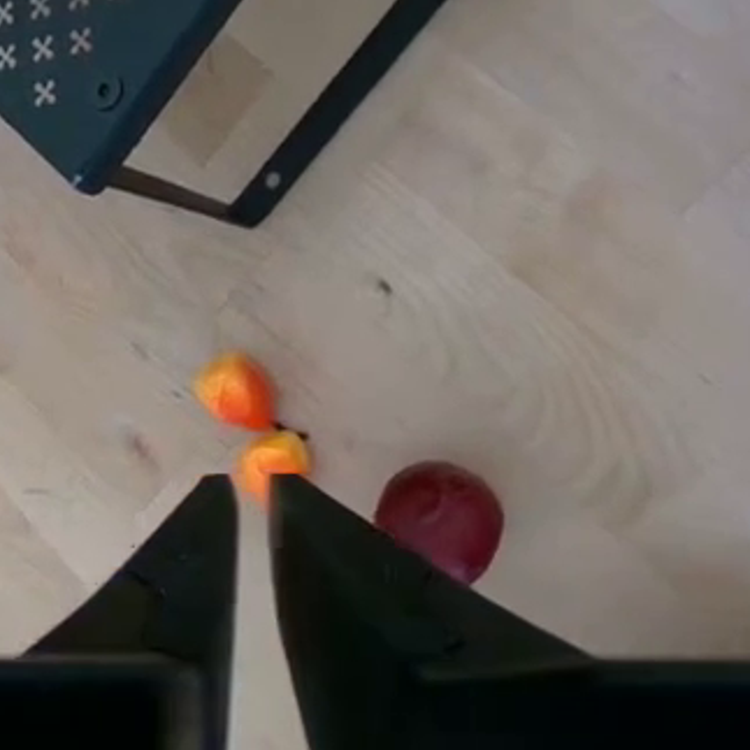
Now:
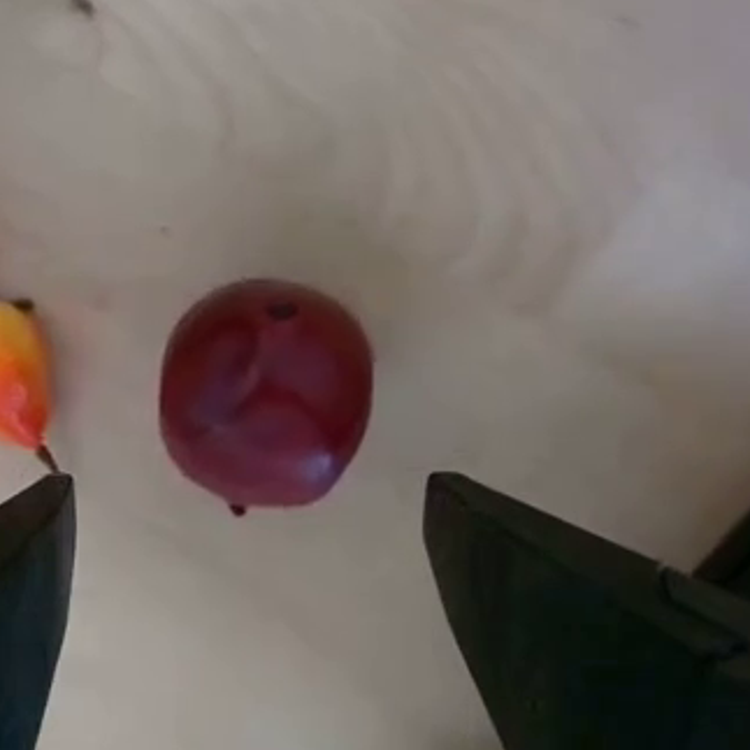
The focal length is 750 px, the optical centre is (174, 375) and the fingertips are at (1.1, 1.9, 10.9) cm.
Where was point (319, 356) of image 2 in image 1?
[473, 517]
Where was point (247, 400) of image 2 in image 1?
[428, 528]
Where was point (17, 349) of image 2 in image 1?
[299, 462]
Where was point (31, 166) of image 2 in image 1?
[330, 361]
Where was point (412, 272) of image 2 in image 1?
[542, 482]
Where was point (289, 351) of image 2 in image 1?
[457, 509]
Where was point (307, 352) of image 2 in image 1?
[467, 513]
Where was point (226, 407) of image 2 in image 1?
[415, 528]
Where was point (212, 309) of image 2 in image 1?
[418, 473]
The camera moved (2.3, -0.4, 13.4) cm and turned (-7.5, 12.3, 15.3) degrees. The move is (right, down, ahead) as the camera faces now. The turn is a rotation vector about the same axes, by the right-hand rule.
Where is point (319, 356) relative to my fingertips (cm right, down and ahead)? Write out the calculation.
In image 1: (473, 517)
Lens distortion: small
Corrected for the turn = (473, 517) rotated by (7.5, -12.3, -15.3) degrees = (310, 355)
Shift in x = 310 − 319 = -9 px, too small to triangulate
Estimated depth ≈ 14.2 cm
Right of the camera = (x − centre x) × depth / focal length = (319 − 174) × 14.2 / 750 = 2.7 cm
Down from the camera = (y − centre y) × depth / focal length = (356 − 375) × 14.2 / 750 = -0.4 cm
From the fingertips = (right, down, depth) − fingertips = (2.7, -0.4, 14.2) − (1.1, 1.9, 10.9) = (1.6, -2.3, 3.3) cm
Would the fingertips close on that exact spot? no
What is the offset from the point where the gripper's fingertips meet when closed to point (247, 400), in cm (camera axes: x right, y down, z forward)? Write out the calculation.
In image 1: (428, 528)
Lens distortion: small
Corrected for the turn = (428, 528) rotated by (7.5, -12.3, -15.3) degrees = (274, 377)
Shift in x = 274 − 247 = 27 px
Pixels from centre = 274 − 174 = 100 px
Depth = (focal length × move right − pixels from centre × move ahead) / shift = (750 × 2.3 − 100 × 13.4) / 27 = (1725 − 1340) / 27 = 385 / 27 = 14.3 cm
Right of the camera = (x − centre x) × depth / focal length = (247 − 174) × 14.3 / 750 = 1.4 cm
Down from the camera = (y − centre y) × depth / focal length = (400 − 375) × 14.3 / 750 = 0.5 cm
From the fingertips = (right, down, depth) − fingertips = (1.4, 0.5, 14.3) − (1.1, 1.9, 10.9) = (0.3, -1.4, 3.4) cm
Would the fingertips close on that exact spot? no
